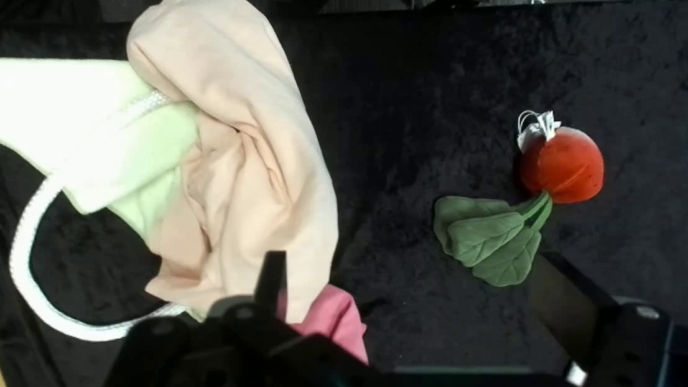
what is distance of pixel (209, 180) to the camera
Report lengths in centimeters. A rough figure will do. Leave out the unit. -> 34
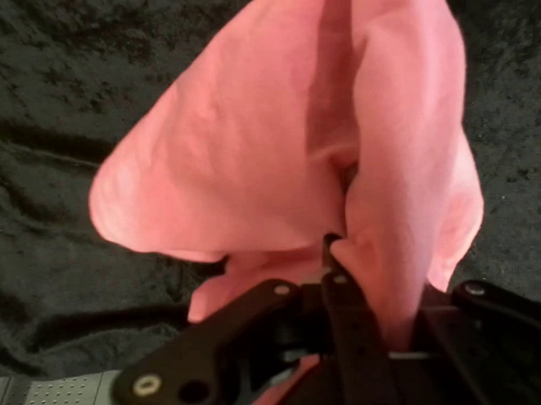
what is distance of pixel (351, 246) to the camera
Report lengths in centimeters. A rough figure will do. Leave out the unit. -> 14
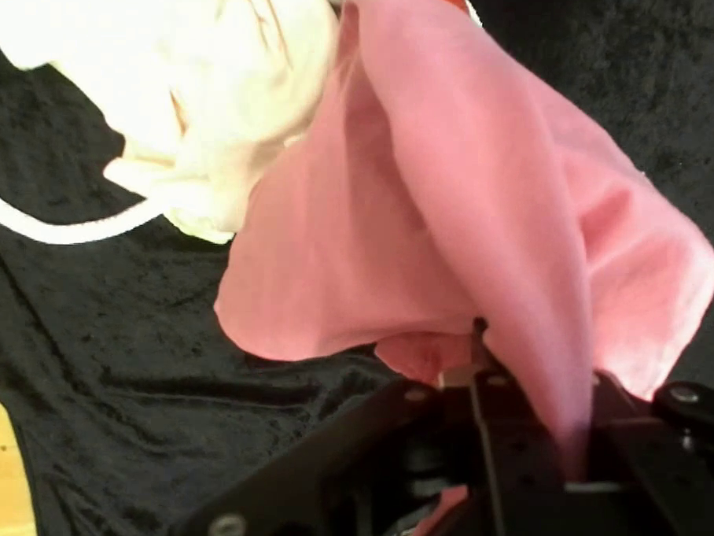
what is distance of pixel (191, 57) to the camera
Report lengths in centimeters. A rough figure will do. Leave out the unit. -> 35
